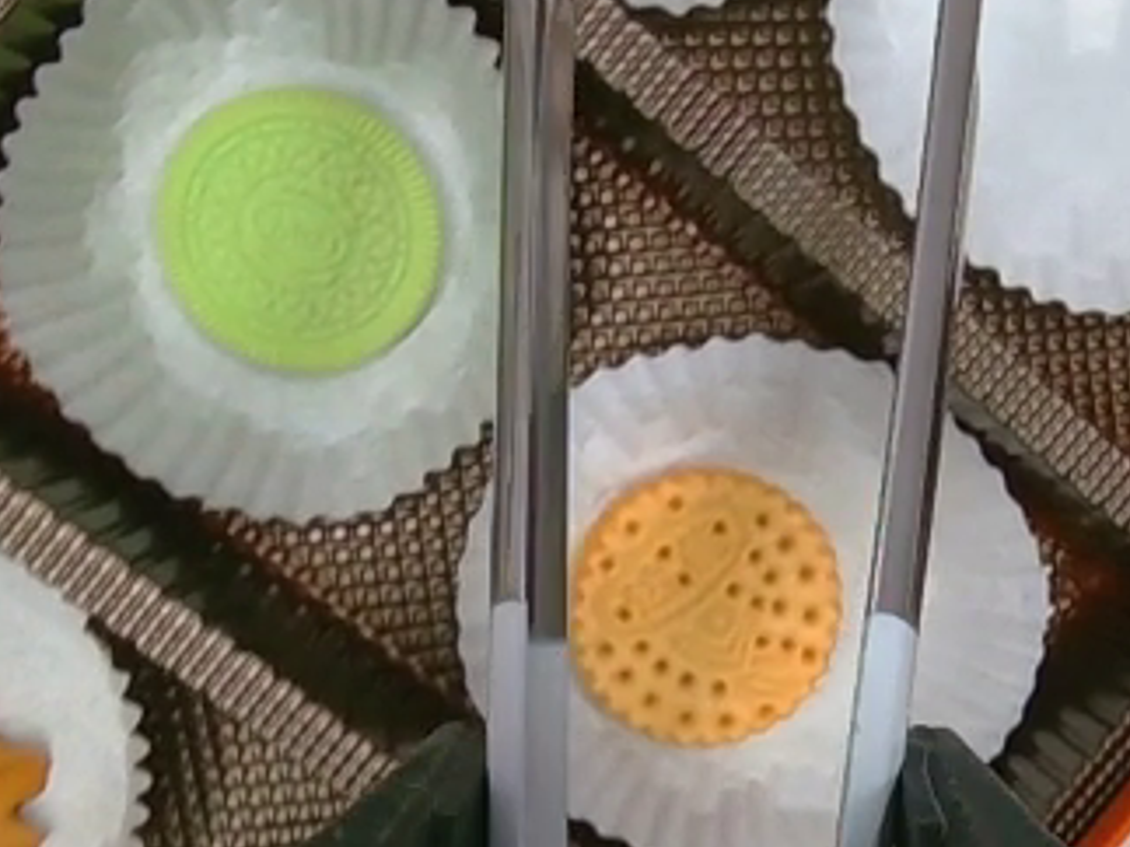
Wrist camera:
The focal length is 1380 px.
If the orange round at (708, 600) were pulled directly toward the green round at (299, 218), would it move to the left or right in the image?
Left.
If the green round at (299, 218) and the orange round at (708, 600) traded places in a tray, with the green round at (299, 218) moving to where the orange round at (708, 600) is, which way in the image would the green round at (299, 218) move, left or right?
Right.
